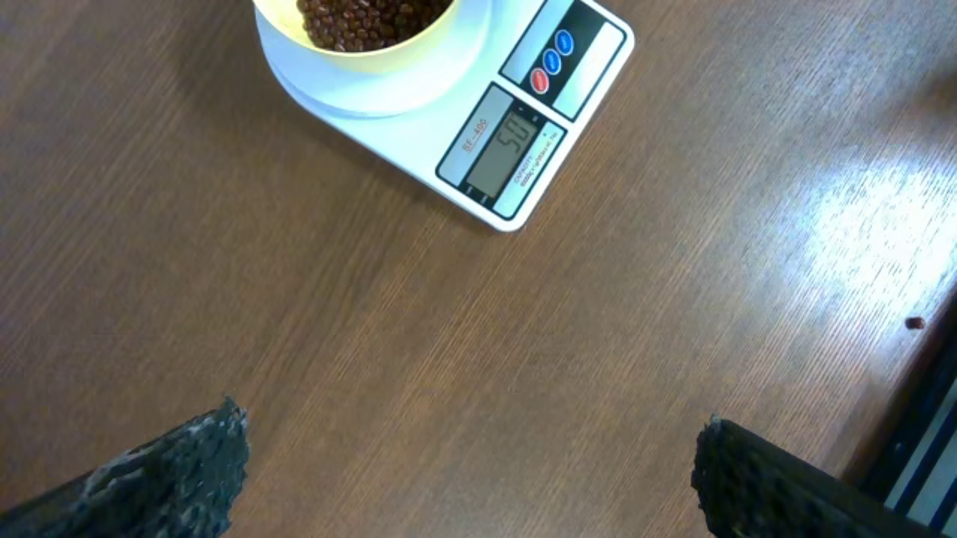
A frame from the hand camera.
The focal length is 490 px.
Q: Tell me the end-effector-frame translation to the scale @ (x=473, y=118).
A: Left 0.1 inches / up 1.0 inches / forward 9.2 inches.
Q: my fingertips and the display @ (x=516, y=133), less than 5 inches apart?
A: No.
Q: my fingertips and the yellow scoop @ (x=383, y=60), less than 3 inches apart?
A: No.
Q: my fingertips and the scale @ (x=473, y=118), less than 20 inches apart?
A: Yes.
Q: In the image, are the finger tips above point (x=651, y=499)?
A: Yes.
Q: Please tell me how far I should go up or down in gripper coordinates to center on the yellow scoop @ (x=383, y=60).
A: Up 2.3 inches.
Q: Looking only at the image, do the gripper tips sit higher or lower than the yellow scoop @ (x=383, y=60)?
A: Lower.
